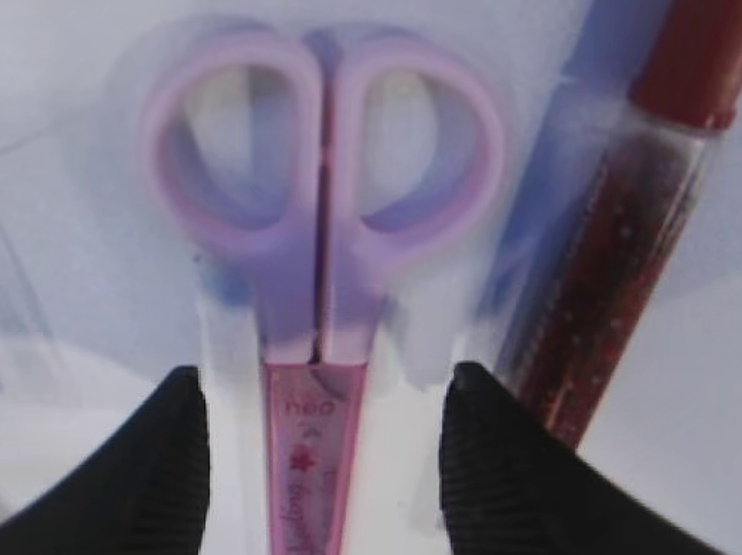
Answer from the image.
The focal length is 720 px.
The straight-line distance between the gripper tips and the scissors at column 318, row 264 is 0.8 in.
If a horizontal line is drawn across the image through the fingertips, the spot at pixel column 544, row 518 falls below it.
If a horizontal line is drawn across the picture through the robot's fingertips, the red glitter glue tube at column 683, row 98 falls above it.
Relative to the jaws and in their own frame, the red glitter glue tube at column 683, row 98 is 1.9 in right, 2.0 in up and 0.2 in back.
